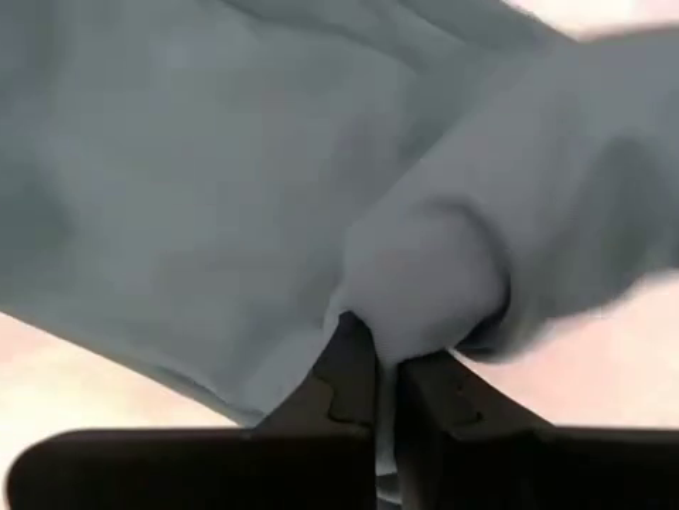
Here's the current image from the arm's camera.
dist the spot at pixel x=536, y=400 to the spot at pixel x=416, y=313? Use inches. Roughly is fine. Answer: 7 in
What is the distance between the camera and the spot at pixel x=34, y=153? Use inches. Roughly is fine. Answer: 11 in
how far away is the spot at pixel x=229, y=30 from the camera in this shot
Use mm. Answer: 261 mm
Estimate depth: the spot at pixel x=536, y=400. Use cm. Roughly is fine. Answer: 25 cm
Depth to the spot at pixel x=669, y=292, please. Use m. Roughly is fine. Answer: 0.24 m
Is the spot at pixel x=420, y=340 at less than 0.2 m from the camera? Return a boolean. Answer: true
